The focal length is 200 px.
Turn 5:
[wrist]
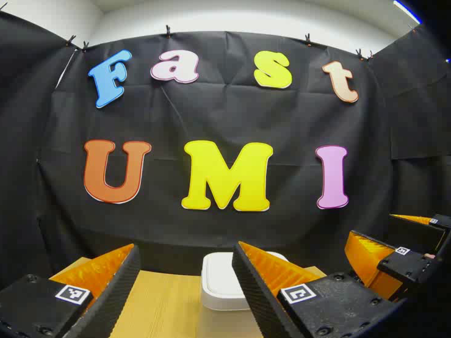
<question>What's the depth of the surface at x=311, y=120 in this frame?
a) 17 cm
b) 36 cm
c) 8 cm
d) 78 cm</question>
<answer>d</answer>
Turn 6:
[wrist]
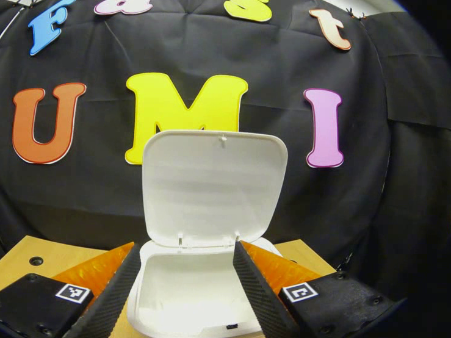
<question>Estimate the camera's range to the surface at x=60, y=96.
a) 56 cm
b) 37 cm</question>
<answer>b</answer>
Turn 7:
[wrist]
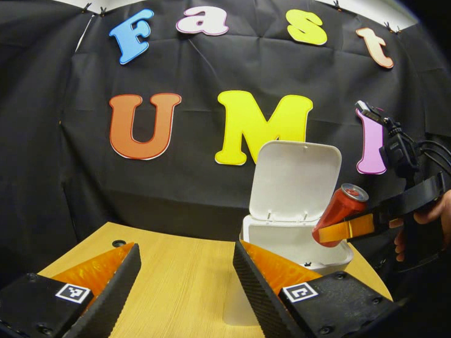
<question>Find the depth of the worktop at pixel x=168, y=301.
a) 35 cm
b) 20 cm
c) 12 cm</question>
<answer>a</answer>
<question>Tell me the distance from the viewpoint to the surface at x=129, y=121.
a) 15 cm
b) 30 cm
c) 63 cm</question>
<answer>c</answer>
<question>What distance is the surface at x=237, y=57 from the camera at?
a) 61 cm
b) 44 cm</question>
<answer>a</answer>
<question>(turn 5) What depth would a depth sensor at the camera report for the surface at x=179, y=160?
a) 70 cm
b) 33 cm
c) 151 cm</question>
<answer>a</answer>
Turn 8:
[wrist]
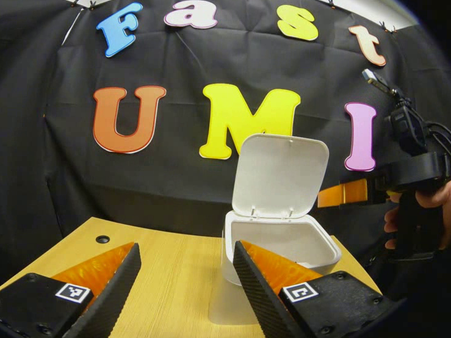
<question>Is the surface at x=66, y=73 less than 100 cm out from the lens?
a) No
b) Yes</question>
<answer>b</answer>
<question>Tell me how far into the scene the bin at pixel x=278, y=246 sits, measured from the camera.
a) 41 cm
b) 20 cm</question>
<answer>a</answer>
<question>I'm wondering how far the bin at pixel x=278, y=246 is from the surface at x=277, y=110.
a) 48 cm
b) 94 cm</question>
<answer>a</answer>
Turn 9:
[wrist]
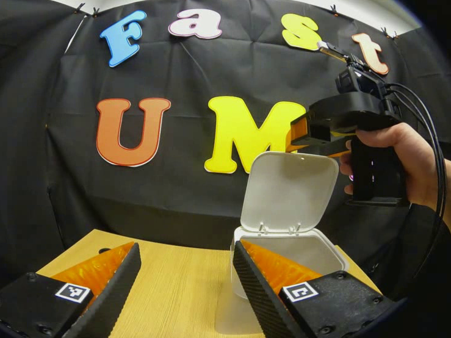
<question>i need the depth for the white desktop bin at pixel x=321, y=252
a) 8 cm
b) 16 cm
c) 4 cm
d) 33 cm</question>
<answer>d</answer>
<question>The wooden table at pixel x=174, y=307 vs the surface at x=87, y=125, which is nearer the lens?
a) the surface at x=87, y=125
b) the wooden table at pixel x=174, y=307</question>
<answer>b</answer>
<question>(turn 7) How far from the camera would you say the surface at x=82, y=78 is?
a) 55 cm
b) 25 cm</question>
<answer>a</answer>
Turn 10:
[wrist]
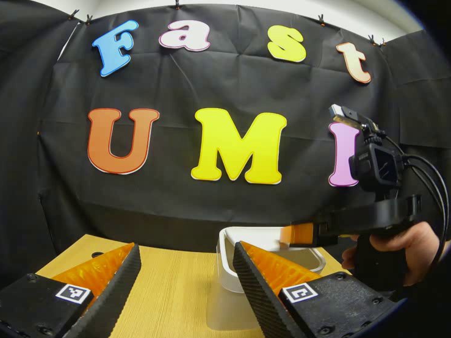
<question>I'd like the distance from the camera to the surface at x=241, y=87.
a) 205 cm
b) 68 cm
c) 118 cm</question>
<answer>b</answer>
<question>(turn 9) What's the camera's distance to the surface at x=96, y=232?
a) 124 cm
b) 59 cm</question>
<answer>b</answer>
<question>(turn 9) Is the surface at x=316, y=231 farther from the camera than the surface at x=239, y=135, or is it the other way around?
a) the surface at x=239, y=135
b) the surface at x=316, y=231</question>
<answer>a</answer>
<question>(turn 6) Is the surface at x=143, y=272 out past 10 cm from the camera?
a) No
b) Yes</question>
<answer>b</answer>
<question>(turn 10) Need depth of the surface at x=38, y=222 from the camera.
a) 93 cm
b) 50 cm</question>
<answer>b</answer>
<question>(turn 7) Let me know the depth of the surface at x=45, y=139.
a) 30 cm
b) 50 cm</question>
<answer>b</answer>
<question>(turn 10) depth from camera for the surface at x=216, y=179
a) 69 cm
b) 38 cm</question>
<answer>a</answer>
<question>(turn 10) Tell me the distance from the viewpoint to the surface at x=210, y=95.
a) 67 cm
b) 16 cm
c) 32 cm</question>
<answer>a</answer>
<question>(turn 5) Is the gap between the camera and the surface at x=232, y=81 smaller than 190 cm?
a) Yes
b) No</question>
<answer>a</answer>
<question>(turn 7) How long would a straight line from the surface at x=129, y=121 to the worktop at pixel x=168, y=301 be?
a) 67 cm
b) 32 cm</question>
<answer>a</answer>
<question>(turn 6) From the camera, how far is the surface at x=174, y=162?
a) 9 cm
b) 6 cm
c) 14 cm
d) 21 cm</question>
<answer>d</answer>
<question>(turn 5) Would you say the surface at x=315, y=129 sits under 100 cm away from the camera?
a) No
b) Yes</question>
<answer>b</answer>
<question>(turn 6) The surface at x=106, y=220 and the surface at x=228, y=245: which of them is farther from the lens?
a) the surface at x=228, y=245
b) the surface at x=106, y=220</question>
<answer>b</answer>
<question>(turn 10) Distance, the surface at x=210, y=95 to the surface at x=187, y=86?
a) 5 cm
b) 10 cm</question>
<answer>b</answer>
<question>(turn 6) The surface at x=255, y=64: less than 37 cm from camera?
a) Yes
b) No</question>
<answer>b</answer>
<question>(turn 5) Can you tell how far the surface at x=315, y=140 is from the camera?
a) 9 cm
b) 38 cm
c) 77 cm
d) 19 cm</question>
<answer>c</answer>
